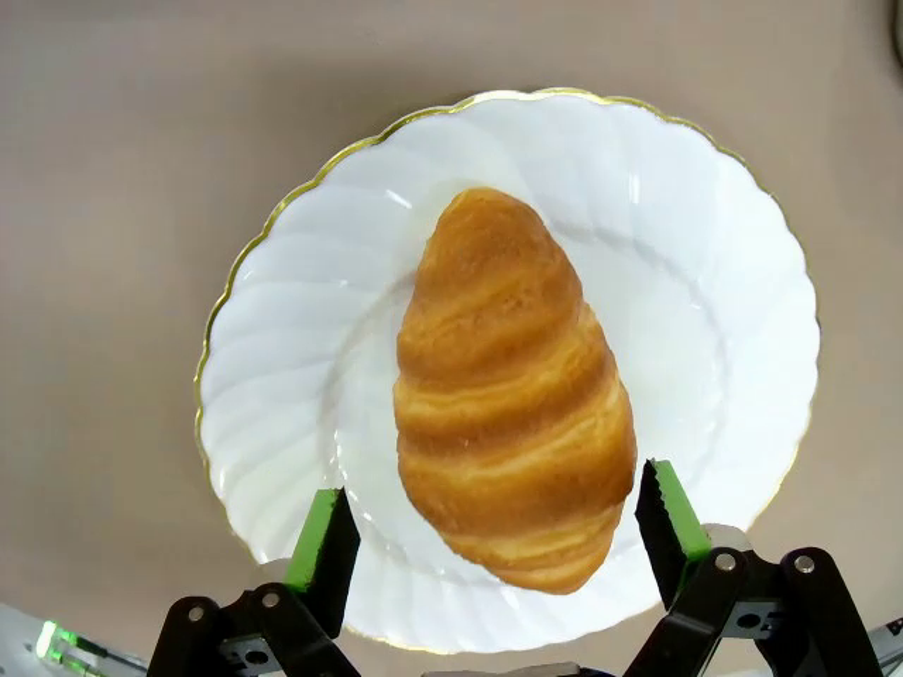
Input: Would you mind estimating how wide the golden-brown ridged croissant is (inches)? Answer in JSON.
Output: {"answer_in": 2.4}
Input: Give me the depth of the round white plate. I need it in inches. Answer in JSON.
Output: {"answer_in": 5.6}
